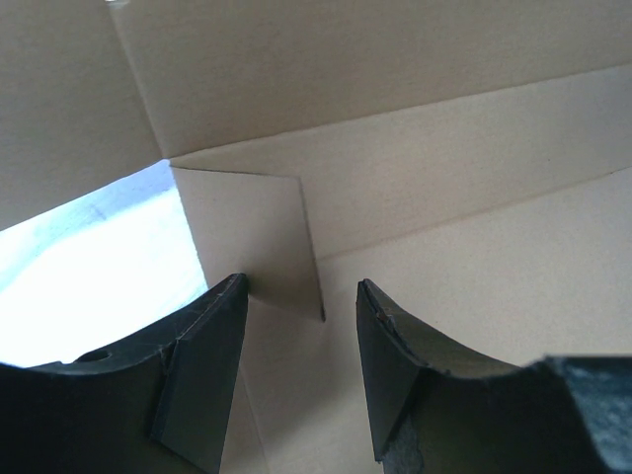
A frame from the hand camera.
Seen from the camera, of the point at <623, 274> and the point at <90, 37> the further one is the point at <623, 274>.
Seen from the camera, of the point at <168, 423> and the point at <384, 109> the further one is the point at <384, 109>.
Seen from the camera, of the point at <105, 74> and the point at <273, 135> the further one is the point at <273, 135>.
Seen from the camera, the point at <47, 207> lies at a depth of 149mm.
